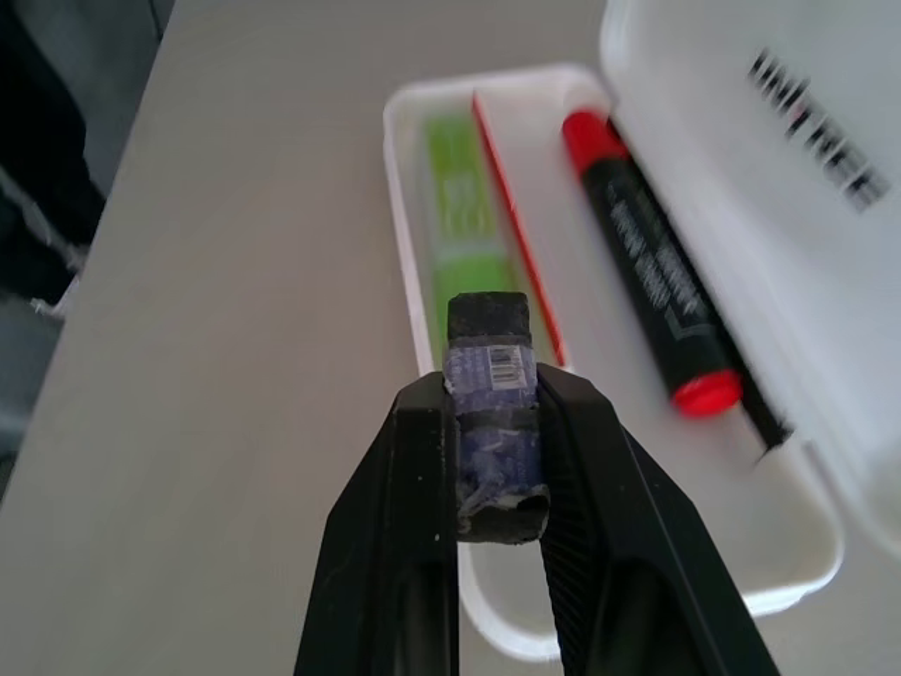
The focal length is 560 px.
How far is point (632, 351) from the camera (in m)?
0.172
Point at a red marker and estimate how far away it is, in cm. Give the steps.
Position in the image: (649, 304)
Opposite edges: (619, 274), (676, 250)
Size in the image = √((676 - 619)² + (274 - 250)²) = 62 px
Actual size ≈ 1.8 cm
Depth = focal length · actual size / size in the image = 560 · 1.8 / 62 = 16.3 cm
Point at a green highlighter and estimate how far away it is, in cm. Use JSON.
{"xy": [461, 211], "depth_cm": 19.1}
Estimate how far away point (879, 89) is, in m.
0.110
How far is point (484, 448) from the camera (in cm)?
8.1
